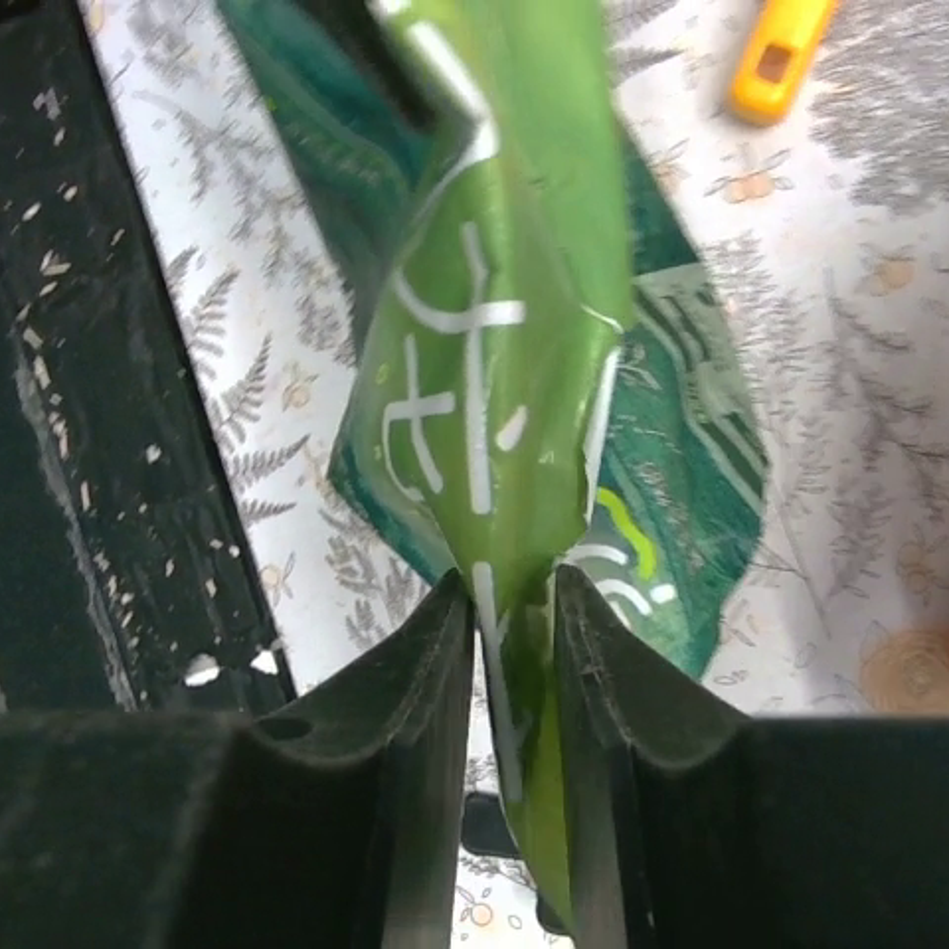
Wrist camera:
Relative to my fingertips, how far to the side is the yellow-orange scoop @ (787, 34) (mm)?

Should be 91 mm to the right.

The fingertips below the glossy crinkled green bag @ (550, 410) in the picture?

Yes.

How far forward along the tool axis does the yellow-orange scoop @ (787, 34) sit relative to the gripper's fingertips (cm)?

About 20.5 cm.

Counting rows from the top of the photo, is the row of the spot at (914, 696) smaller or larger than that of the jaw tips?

The row number is larger for the spot at (914, 696).

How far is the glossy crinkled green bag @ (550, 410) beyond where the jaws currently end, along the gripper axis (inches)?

About 0.4 in, forward only.

